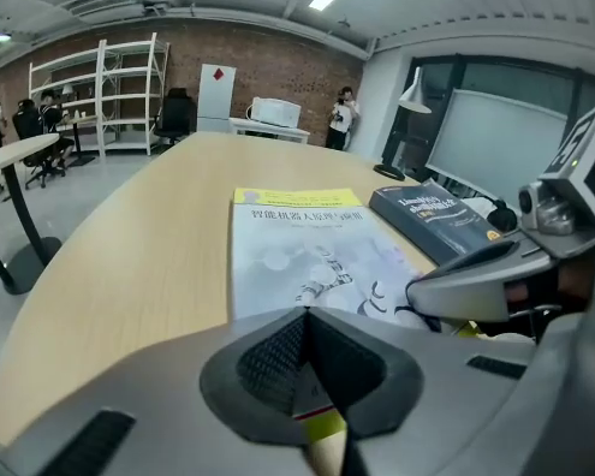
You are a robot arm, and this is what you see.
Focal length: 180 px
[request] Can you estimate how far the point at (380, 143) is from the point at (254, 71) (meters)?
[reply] 2.66 m
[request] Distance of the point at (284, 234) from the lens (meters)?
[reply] 0.19 m
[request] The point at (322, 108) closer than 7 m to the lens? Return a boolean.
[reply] True
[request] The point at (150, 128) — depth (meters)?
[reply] 2.25 m
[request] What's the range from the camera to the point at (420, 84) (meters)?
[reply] 0.47 m
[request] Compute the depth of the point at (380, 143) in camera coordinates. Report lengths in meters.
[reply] 2.80 m
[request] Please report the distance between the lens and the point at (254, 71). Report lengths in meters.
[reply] 2.44 m
